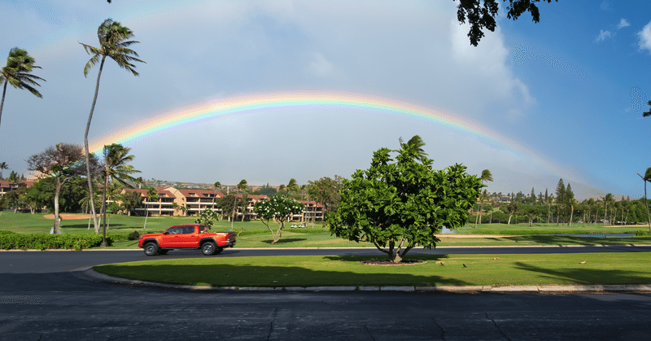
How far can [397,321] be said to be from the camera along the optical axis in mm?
8109

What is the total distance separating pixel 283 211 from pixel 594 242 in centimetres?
2986

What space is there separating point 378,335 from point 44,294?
34.2 ft

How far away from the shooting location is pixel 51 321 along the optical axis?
27.4 ft

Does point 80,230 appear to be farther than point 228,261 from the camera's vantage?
Yes

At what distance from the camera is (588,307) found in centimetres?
923

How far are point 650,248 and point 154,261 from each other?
1391 inches

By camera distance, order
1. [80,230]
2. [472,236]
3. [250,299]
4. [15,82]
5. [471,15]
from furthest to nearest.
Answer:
[80,230], [472,236], [15,82], [250,299], [471,15]

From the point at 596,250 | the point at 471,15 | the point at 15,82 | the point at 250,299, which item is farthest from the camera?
the point at 15,82

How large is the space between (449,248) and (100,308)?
2923 centimetres

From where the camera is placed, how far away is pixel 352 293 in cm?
1163

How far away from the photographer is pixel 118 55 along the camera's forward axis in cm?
4122

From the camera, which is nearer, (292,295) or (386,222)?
(292,295)

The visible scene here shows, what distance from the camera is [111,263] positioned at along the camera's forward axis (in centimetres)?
2189

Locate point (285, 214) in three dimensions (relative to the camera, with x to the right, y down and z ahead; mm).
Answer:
(-4225, 4609, 42906)

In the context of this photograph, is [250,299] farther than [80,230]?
No

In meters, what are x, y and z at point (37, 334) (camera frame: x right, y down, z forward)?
(-5.18, 2.95, 7.35)

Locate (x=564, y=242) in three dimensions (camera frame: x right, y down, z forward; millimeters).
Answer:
(23006, 6976, 39406)

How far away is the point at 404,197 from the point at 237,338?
13.1 m

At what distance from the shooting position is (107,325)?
799 centimetres

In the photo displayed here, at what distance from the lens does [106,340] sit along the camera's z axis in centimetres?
698

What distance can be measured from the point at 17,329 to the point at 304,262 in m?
13.7

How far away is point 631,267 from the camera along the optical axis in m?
15.9
